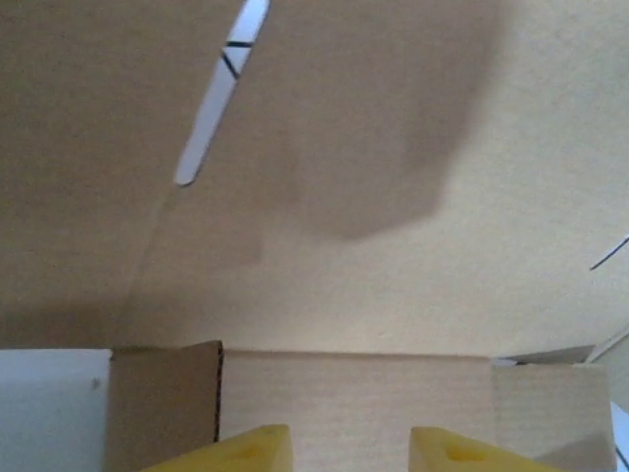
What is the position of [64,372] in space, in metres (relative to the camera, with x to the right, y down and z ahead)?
(-0.066, 0.036, 0.138)

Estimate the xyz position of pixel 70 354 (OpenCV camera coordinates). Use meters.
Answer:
(-0.066, 0.032, 0.142)

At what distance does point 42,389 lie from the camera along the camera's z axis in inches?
5.26

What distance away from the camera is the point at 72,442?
0.131 metres

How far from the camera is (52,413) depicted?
0.432ft

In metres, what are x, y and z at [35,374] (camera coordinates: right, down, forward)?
(-0.071, 0.036, 0.135)

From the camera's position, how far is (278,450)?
8.1 centimetres

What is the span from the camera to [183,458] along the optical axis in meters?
0.078

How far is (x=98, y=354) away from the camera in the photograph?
14.6 centimetres

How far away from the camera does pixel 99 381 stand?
14.1 centimetres

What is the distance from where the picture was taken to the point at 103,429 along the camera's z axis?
13.6 centimetres

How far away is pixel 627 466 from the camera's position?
0.252 m
